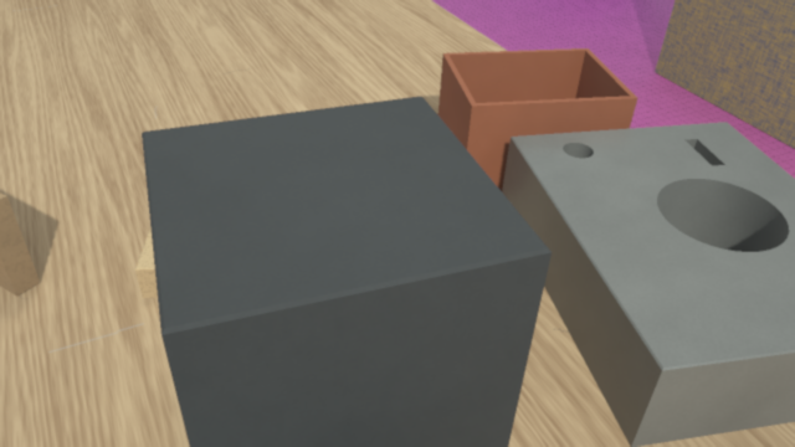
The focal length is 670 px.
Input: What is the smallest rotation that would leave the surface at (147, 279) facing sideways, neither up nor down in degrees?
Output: 0
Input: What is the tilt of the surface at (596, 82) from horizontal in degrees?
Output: 90
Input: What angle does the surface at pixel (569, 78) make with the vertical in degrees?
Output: 0
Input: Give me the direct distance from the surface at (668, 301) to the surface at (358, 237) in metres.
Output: 0.105
